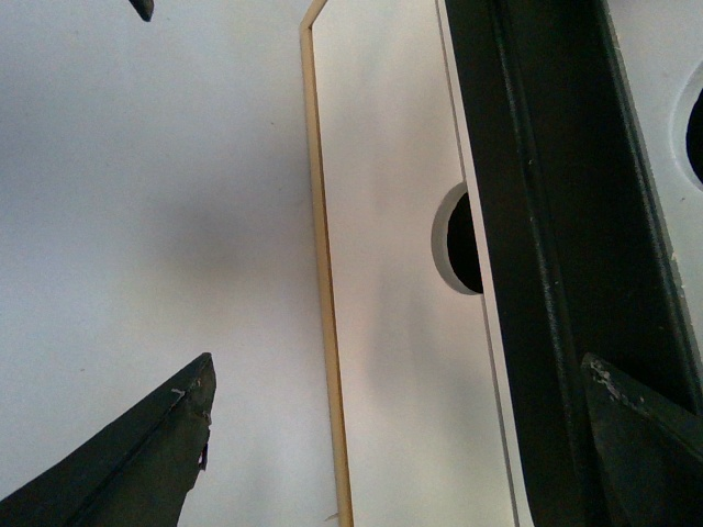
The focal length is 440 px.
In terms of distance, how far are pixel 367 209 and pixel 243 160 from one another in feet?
0.27

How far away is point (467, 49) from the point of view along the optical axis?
107mm

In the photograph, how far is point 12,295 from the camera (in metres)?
0.17

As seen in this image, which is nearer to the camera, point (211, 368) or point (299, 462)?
point (211, 368)

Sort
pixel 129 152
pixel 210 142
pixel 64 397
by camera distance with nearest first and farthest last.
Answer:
pixel 64 397 → pixel 129 152 → pixel 210 142

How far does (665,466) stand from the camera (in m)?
0.08

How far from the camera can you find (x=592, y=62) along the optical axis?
4.14 inches

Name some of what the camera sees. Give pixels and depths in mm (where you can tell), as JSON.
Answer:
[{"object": "notch", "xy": [461, 242]}, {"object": "black handle", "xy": [549, 275], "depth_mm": 89}]

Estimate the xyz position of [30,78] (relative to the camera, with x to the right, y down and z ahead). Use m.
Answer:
(-0.145, -0.086, 0.195)

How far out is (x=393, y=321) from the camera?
0.603 feet

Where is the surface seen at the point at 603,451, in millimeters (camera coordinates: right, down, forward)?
(52, 38, 90)

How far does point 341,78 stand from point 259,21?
0.262 feet

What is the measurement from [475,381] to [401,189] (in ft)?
0.27

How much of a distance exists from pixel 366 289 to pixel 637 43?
0.13 metres

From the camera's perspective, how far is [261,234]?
23.5 cm

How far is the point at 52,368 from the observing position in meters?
0.17

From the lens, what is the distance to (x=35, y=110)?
0.634ft

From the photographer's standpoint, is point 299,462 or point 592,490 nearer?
point 592,490
